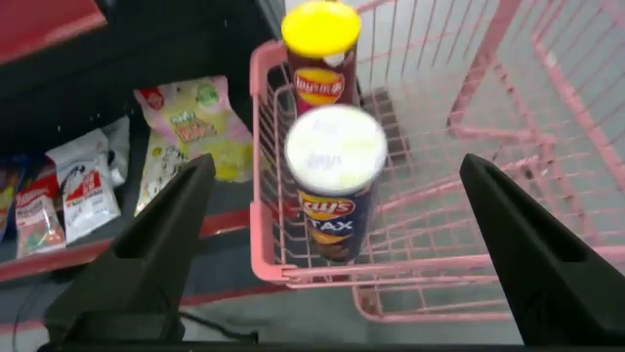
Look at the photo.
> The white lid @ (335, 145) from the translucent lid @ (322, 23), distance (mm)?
136 millimetres
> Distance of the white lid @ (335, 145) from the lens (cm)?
21.8 centimetres
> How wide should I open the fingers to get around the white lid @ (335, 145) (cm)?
6.8 centimetres
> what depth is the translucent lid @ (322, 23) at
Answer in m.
0.289 metres
